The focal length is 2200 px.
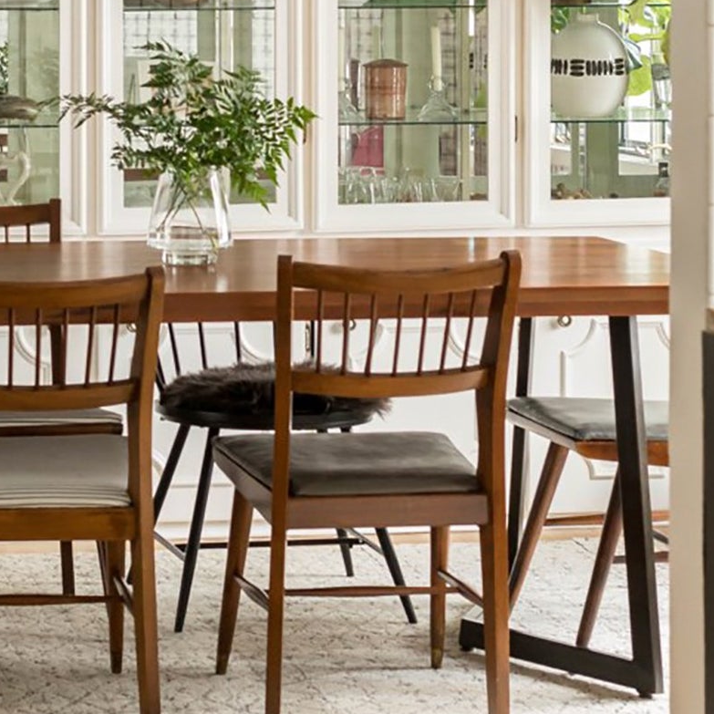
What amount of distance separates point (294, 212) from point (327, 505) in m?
1.84

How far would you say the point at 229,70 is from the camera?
5.62 meters

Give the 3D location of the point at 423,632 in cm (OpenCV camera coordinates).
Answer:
(14, 58, 470)

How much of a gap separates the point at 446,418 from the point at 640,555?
5.15ft

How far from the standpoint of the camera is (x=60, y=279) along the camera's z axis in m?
4.21

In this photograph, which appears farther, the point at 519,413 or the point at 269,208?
the point at 269,208

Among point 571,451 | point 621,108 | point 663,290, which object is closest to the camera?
point 663,290

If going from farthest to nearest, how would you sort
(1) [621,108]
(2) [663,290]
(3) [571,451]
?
(1) [621,108], (3) [571,451], (2) [663,290]

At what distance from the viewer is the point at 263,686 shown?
4.31m

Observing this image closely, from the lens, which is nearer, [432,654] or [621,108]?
[432,654]

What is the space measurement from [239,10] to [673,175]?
10.1 feet

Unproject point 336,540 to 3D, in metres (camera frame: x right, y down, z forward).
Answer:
(-0.05, 0.41, 4.94)

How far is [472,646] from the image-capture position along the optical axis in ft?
14.8

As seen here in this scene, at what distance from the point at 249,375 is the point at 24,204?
927 mm

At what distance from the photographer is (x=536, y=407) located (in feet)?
14.8

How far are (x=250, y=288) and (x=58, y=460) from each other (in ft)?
1.55

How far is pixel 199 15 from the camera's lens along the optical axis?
561 cm

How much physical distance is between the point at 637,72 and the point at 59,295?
8.28 ft

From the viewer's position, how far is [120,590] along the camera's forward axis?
13.9ft

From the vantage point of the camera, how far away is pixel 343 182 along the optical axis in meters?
5.67

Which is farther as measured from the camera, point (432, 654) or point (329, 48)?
point (329, 48)

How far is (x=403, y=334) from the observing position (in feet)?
18.9

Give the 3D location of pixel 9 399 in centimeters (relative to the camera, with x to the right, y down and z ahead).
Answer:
(-59, 7, 374)
